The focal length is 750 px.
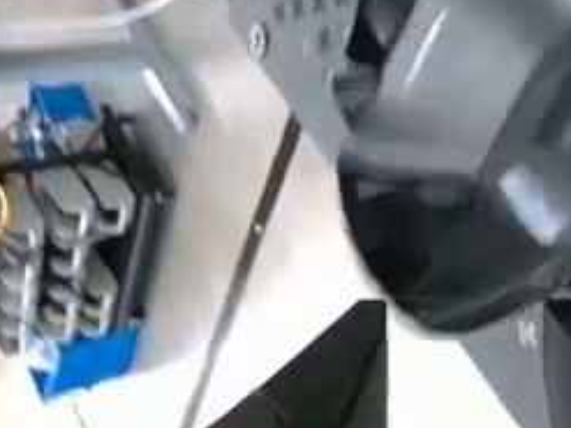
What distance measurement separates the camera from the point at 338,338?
90mm

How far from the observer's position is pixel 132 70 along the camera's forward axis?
289.0 centimetres

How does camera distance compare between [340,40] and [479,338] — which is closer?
[479,338]

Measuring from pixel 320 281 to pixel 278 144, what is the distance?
42.3cm

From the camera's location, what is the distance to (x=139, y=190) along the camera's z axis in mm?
2997

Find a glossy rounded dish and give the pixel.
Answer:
(569, 109)

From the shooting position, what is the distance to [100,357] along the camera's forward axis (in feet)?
12.106

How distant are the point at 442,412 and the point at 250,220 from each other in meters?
0.963

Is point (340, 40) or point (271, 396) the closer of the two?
point (271, 396)

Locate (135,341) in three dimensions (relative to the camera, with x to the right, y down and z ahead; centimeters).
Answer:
(-69.5, 60.3, 371.0)

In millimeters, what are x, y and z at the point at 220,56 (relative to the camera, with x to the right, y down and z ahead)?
(-198, -506, 2462)

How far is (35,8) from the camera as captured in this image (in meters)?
3.786

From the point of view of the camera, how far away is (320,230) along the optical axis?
2.156m

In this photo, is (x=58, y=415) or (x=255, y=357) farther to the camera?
(x=58, y=415)

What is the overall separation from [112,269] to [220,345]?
0.675m

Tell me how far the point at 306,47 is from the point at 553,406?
0.159 meters

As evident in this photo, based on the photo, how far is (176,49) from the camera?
271.5cm

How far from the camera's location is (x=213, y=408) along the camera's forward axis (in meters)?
3.074
